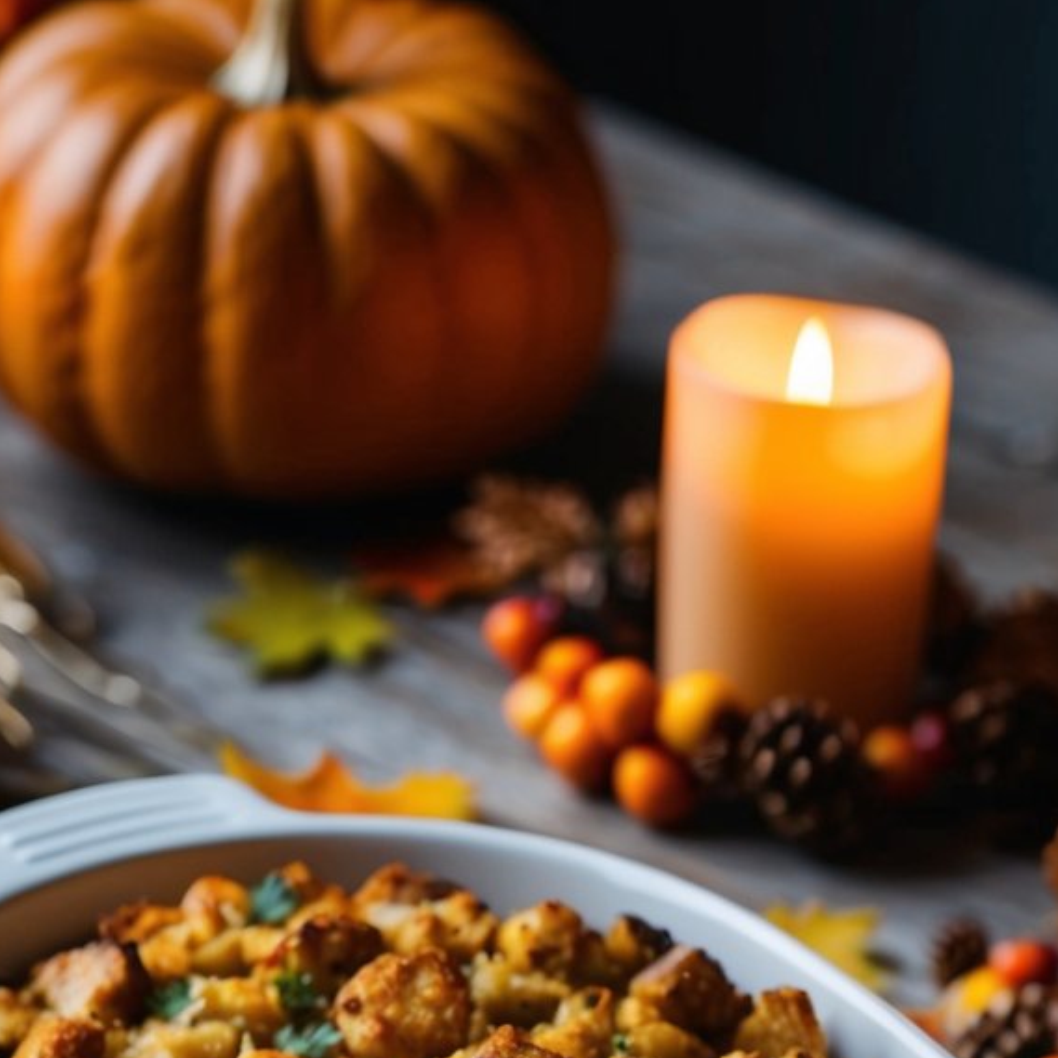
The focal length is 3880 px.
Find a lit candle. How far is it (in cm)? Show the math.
Location: (804, 499)
Opposite edges: (798, 300), (804, 692)
Apparent size = √((804 - 798)² + (692 - 300)²) = 392 px
Actual size ≈ 11.7 cm
Depth = focal length × actual size / apparent size = 3880 × 11.7 / 392 = 115.8 cm
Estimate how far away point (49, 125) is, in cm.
129.3
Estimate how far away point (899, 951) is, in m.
1.117
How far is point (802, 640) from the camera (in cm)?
117.2
